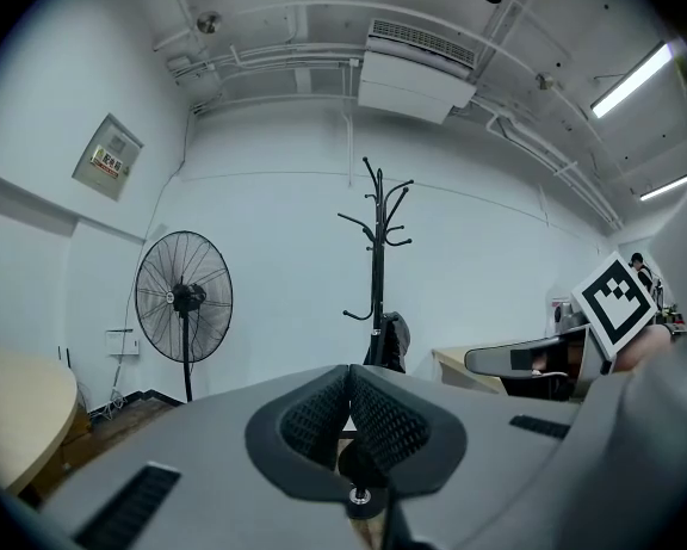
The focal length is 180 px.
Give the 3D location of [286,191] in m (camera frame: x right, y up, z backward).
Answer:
(-0.481, 0.707, -1.426)

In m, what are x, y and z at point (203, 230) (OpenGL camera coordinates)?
(-1.213, 0.383, -1.331)

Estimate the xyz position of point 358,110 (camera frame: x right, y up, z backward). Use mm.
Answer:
(153, 1854, -1621)

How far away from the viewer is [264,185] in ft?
4.662

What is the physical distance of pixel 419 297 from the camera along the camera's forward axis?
53.92 inches

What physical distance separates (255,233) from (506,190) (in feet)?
9.142

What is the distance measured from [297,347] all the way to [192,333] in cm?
73.0

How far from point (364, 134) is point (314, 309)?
5.787 feet

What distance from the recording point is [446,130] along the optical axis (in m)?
1.680

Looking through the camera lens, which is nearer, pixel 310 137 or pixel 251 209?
pixel 251 209

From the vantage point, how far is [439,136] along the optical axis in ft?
5.413

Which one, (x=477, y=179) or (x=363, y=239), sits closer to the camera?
(x=363, y=239)

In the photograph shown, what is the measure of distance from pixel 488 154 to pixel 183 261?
3304mm

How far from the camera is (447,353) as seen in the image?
1.143 meters

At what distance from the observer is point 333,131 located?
5.081 ft

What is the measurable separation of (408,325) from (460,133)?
2.446 metres

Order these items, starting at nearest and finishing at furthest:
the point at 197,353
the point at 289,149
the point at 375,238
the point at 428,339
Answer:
the point at 375,238
the point at 197,353
the point at 428,339
the point at 289,149

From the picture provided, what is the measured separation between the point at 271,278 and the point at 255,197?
72.3cm

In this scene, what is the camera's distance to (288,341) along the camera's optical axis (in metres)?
1.262

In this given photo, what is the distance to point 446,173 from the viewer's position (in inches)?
61.94

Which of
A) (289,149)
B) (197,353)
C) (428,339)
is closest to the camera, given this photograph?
(197,353)

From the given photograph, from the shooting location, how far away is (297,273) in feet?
4.387

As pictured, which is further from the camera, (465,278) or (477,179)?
(477,179)
